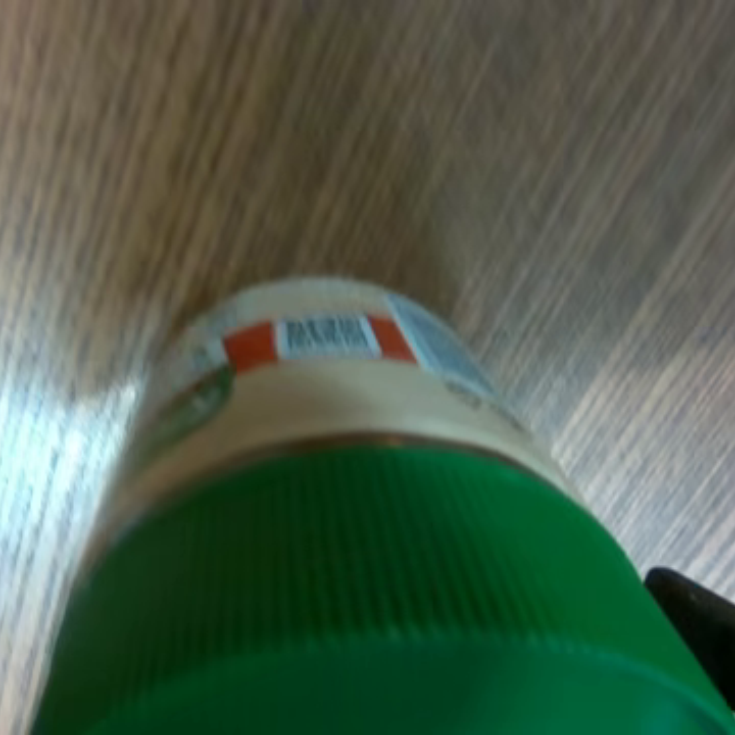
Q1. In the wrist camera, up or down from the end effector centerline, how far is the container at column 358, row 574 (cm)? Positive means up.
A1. +3

